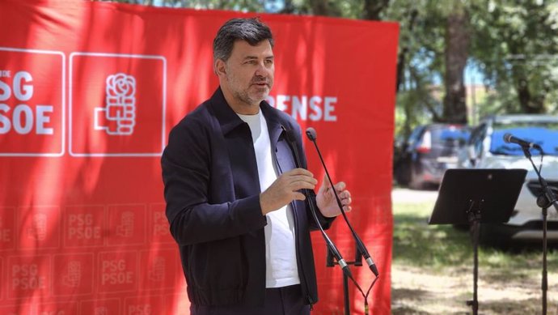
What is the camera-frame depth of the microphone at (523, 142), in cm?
536.7
